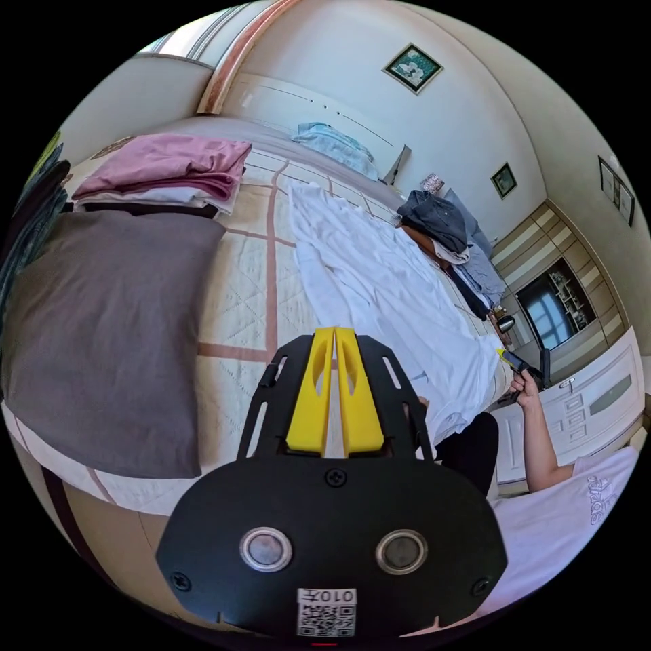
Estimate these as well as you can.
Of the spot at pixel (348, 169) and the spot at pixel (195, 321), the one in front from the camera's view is the spot at pixel (195, 321).
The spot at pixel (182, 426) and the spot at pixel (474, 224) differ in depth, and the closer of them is the spot at pixel (182, 426).
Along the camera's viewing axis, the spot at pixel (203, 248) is 16.7 cm out.
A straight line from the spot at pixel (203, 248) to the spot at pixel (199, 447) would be 19.2 cm long.
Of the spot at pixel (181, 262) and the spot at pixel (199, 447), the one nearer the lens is the spot at pixel (199, 447).
